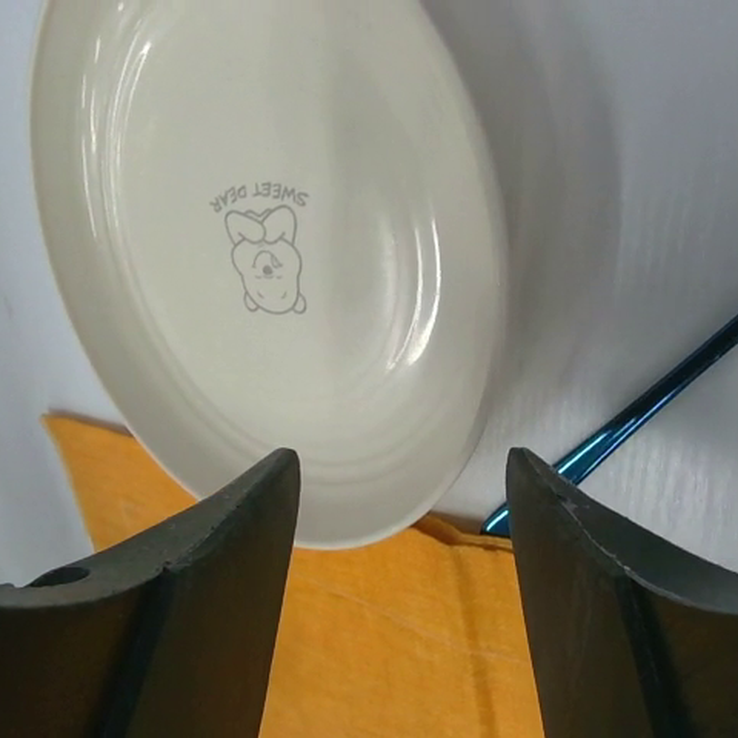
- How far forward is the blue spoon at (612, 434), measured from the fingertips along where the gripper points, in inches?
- Estimated 0.3 inches.
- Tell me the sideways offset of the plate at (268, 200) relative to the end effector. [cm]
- Roughly 4.4 centimeters to the left for the plate at (268, 200).
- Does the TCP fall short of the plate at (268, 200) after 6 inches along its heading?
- No.
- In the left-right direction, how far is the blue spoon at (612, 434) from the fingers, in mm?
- About 55 millimeters to the right.
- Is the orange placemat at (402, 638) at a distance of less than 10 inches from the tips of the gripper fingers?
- Yes.
